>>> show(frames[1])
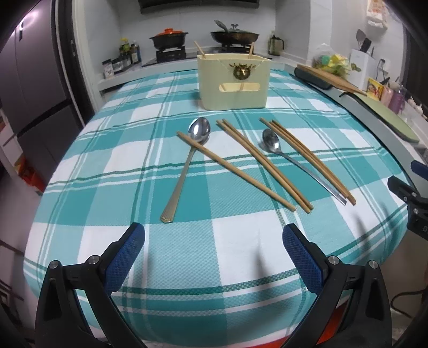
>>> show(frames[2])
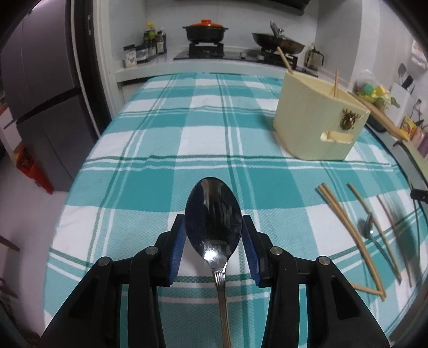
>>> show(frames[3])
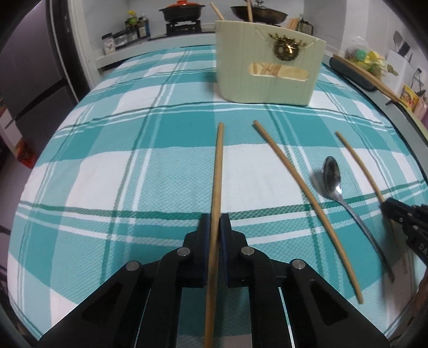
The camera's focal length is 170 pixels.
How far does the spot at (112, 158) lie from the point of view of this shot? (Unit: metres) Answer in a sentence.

From the lens, the spot at (112, 158) is about 0.167 m away.

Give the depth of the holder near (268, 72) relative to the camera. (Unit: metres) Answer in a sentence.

Looking through the camera, the holder near (268, 72) is about 0.182 m away.

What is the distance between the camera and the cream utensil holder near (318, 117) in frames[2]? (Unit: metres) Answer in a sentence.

Seen from the camera, the cream utensil holder near (318, 117) in frames[2] lies at a depth of 0.192 m.

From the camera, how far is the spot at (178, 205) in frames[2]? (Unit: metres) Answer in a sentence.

The camera sees the spot at (178, 205) in frames[2] at a depth of 0.190 m.

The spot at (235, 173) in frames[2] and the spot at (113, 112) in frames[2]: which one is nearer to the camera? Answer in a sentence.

From the camera's viewpoint, the closer of the spot at (235, 173) in frames[2] and the spot at (113, 112) in frames[2] is the spot at (235, 173) in frames[2].

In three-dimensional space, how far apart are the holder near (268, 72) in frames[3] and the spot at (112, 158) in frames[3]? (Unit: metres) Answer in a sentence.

As the crow flies, the holder near (268, 72) in frames[3] to the spot at (112, 158) in frames[3] is 0.228 m.

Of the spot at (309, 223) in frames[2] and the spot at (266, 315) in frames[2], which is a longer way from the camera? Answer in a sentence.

Between the spot at (309, 223) in frames[2] and the spot at (266, 315) in frames[2], the more distant from the lens is the spot at (309, 223) in frames[2].

